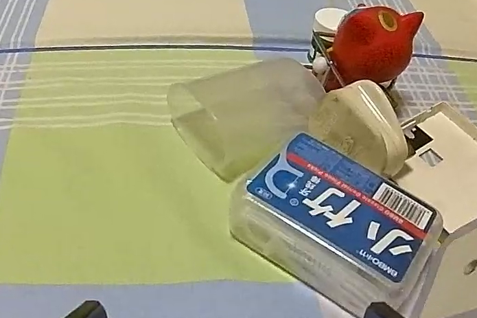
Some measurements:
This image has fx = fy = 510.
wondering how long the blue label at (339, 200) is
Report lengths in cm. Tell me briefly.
Probably 7.4 centimeters.
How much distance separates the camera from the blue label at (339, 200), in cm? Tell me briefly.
About 21.4 centimeters.
